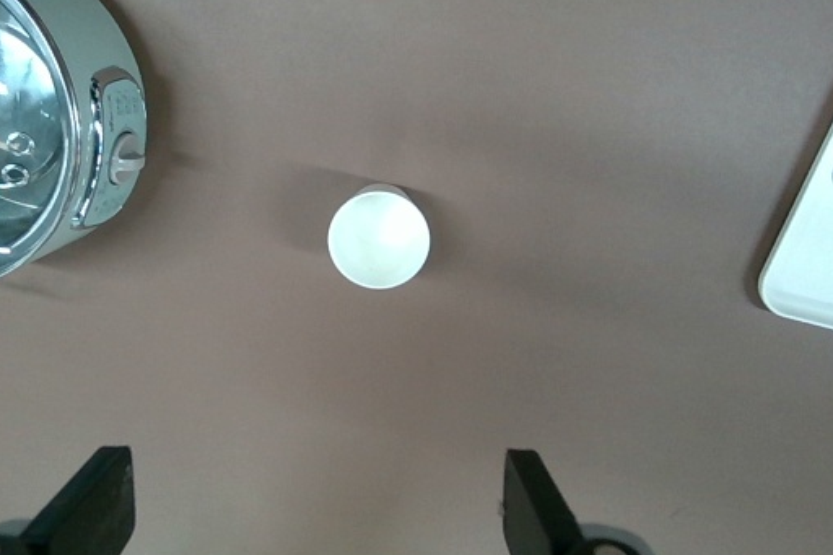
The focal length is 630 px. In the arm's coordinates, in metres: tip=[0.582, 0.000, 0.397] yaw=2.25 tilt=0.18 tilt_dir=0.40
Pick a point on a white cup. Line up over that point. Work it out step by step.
White cup: pixel (379, 230)
Going straight down, the gripper lands at: (365, 215)
Gap right in the image ≈ 0.011 m
Gap up in the image ≈ -0.012 m
Image right, in the arm's axes = (cos(yaw), sin(yaw)) = (cos(2.25), sin(2.25)) = (-0.628, 0.778)
Image up, in the arm's axes = (-sin(yaw), cos(yaw)) = (-0.778, -0.628)
Move = gap right × image right + gap up × image up = 0.011 × (-0.628, 0.778) + (-0.012) × (-0.778, -0.628) = (0.002, 0.016) m
Target = tip + move = (0.582, 0.000) + (0.002, 0.016) = (0.584, 0.016) m
Distance to move = √(0.002² + 0.016²) = 0.016 m
Lined up before the move (within 0.02 m)? 0.016 < 0.02, so yes
